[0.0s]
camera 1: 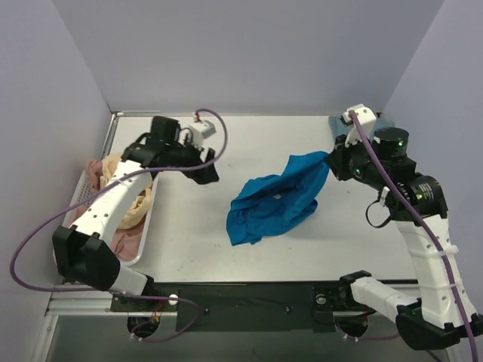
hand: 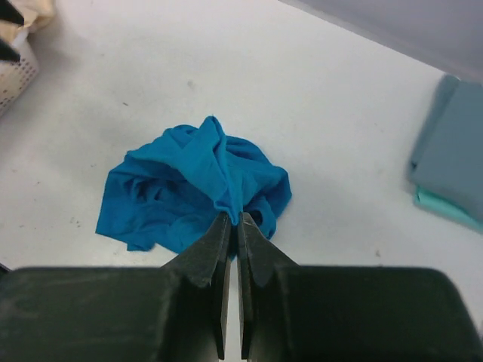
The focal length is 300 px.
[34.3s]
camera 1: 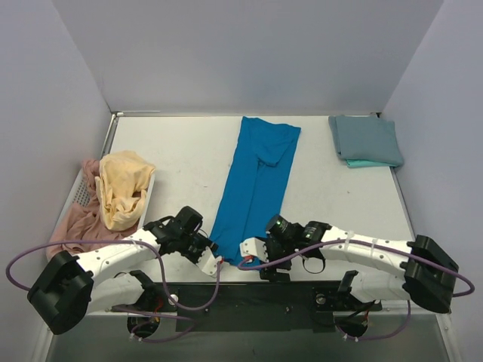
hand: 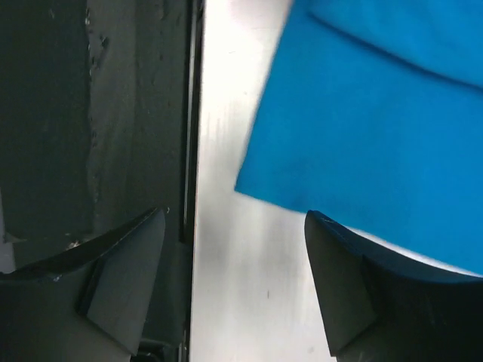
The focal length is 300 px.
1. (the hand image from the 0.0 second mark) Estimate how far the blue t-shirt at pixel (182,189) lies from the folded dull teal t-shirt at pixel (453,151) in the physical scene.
437 mm
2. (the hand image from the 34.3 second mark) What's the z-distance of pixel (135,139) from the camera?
198 mm
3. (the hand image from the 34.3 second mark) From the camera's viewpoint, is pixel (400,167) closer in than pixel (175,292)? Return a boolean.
true
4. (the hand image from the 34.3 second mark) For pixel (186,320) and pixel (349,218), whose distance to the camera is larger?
pixel (186,320)
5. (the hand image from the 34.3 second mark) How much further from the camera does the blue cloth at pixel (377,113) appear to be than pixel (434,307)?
128 mm
